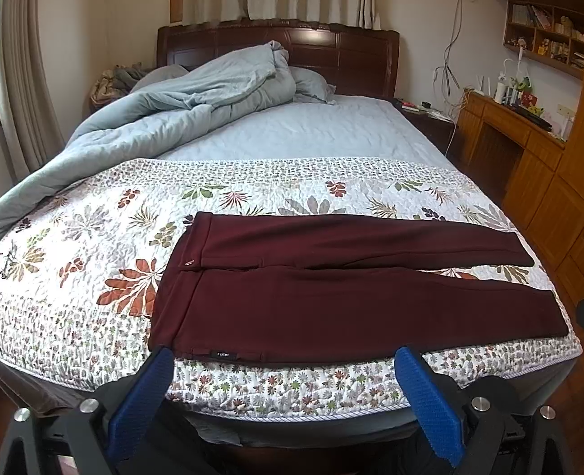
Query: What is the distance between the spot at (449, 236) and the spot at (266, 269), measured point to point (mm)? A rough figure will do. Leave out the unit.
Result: 421
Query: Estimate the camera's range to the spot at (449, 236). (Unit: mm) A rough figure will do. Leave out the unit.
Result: 555
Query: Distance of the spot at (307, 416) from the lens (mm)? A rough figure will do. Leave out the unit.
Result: 301
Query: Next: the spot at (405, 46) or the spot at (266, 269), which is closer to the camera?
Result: spot at (266, 269)
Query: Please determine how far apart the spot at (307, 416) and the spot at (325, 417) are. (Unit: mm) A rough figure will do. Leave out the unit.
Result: 25
